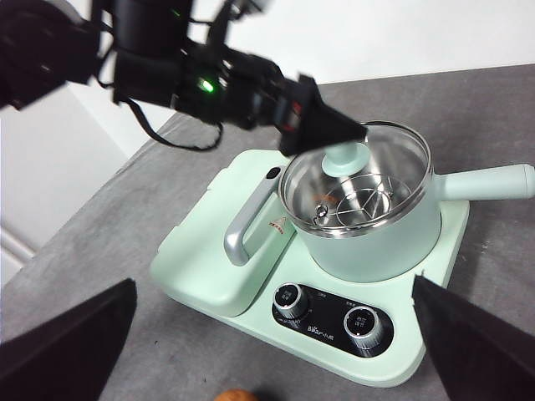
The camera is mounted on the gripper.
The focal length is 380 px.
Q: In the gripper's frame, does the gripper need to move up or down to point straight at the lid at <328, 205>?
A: down
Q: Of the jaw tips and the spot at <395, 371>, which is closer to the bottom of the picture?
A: the spot at <395, 371>
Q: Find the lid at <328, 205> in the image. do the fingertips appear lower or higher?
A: lower
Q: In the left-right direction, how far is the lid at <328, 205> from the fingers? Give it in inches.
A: right by 2.2 inches
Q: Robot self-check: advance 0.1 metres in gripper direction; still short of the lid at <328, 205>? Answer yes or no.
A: yes
